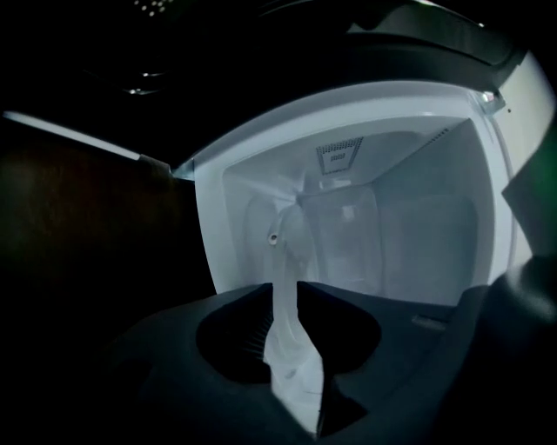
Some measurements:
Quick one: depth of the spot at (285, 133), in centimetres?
Its depth is about 7.7 cm.
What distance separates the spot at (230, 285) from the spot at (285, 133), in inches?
4.5 in
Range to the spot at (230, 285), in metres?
Approximately 0.090 m.
